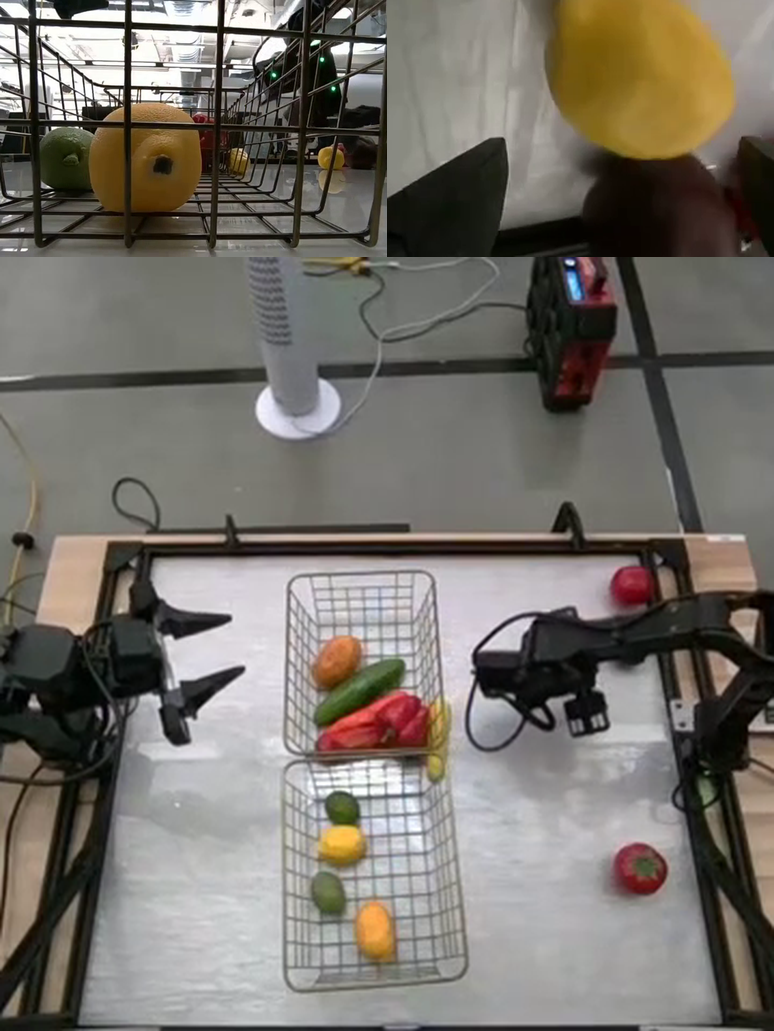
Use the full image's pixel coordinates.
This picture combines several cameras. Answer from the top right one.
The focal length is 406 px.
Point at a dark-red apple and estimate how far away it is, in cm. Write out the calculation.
Position in the image: (662, 224)
Endpoints: (587, 233), (738, 233)
Apparent span = 738 - 587 = 151 px
Real span: about 7.0 cm
Depth = focal length * real span / apparent span = 406 * 7.0 / 151 = 18.8 cm
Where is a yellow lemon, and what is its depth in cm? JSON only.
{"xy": [641, 66], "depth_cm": 10.4}
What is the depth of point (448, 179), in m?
0.08
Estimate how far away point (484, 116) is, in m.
0.15
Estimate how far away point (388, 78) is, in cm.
12.2
